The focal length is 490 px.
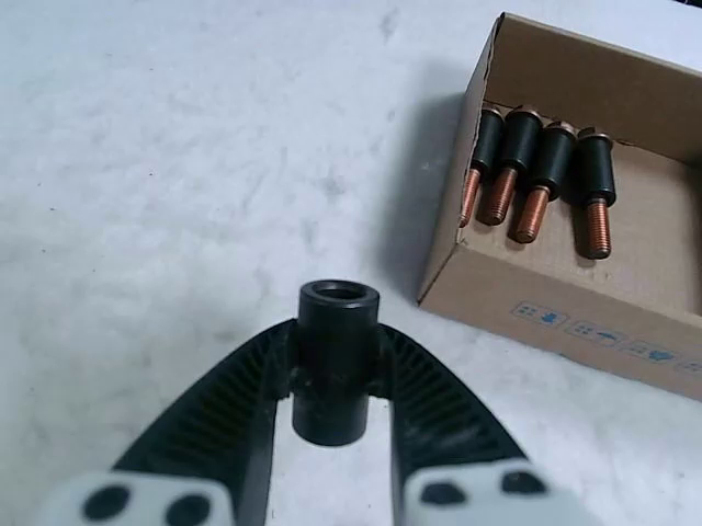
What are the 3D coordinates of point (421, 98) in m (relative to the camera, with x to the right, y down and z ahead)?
(0.034, -0.094, 0.282)

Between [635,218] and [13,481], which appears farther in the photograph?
[635,218]

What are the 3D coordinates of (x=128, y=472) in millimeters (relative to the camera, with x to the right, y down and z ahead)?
(-37, 33, 78)

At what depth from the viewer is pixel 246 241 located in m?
0.22

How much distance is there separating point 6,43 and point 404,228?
235 mm

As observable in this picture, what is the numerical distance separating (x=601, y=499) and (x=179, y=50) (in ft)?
0.96

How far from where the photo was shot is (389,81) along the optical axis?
11.27 inches

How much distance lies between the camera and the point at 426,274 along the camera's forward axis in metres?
0.21

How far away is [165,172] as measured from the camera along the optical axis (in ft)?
0.76

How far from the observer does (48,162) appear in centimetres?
22.6

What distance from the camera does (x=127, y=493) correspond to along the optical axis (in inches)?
2.88

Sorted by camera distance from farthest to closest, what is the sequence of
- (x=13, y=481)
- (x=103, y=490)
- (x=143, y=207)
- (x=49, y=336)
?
(x=143, y=207)
(x=49, y=336)
(x=13, y=481)
(x=103, y=490)

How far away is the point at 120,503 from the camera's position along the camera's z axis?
0.234 feet

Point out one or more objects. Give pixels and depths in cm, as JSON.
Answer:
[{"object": "black sleeve", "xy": [335, 355], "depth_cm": 12.3}, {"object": "cardboard box", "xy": [474, 277], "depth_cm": 18.1}]

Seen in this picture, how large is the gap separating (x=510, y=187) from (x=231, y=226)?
0.13m

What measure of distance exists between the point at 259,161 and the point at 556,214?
0.15m

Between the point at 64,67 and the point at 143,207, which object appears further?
the point at 64,67

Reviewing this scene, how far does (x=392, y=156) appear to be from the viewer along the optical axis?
0.26 m
